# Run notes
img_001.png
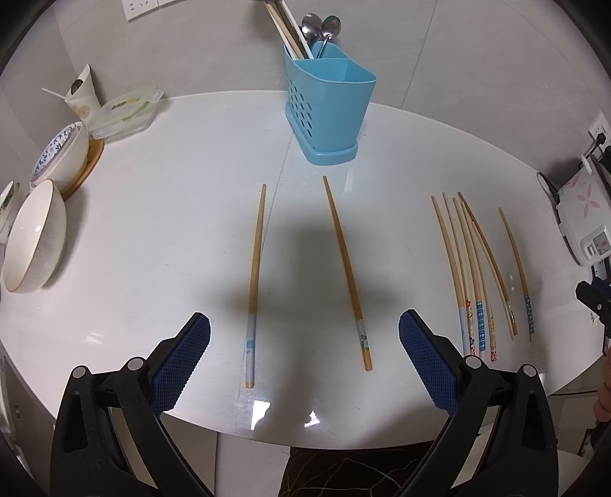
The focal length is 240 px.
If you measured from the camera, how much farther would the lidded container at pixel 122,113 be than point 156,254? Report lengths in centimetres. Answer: Depth difference is 4.3 cm.
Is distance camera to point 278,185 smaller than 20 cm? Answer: No.
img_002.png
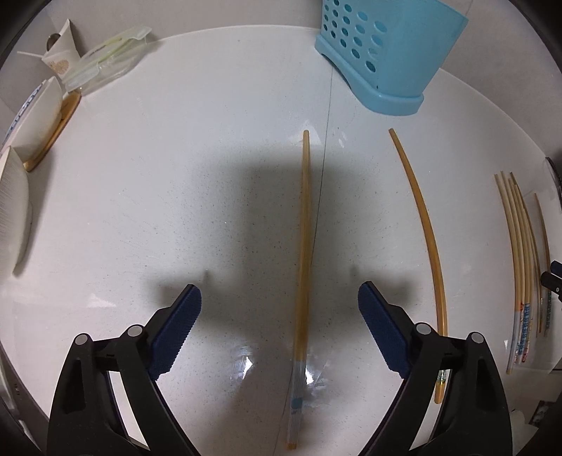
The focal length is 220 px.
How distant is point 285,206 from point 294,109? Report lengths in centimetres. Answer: 9.3 cm or so.
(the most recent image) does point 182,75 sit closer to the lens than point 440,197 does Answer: No.
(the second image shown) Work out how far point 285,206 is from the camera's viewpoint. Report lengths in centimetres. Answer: Maybe 14.2 cm.
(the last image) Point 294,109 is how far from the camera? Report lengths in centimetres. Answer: About 16.7 cm from the camera.
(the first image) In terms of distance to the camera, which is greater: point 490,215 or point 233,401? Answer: It would be point 490,215.
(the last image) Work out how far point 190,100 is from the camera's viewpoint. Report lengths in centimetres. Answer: 17.5 cm.
